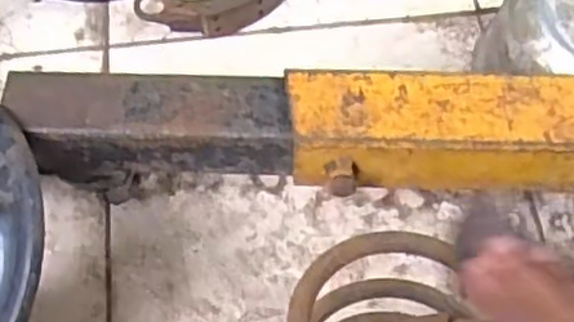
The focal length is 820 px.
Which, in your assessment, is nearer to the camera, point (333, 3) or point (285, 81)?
point (285, 81)

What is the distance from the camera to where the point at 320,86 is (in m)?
0.652

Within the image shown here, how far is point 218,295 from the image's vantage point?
0.736 metres

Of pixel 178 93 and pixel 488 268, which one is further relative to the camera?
pixel 178 93

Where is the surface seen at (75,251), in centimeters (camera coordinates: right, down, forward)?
(-19.6, 8.4, 75.8)

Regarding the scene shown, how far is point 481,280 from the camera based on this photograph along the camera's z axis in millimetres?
351

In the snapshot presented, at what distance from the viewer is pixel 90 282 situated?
2.441 feet

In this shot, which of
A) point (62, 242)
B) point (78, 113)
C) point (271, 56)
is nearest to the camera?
point (78, 113)

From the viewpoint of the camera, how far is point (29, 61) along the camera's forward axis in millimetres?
868

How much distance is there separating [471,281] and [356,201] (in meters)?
0.435

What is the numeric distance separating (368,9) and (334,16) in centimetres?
3.7

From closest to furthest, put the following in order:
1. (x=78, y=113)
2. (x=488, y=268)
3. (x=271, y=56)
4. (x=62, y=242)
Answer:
(x=488, y=268)
(x=78, y=113)
(x=62, y=242)
(x=271, y=56)

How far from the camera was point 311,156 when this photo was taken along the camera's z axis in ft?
2.090

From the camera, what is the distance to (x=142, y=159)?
661 millimetres

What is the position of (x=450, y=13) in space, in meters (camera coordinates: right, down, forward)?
(0.176, -0.159, 0.892)

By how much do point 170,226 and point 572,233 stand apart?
374 millimetres

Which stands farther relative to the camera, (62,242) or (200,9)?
(200,9)

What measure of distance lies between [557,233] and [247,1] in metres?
0.388

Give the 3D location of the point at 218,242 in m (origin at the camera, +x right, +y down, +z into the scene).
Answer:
(-0.064, 0.076, 0.761)

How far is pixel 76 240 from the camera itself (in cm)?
76.4

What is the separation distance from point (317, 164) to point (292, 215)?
0.143 m

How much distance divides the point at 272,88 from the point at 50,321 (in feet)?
0.964

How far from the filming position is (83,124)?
2.085 feet
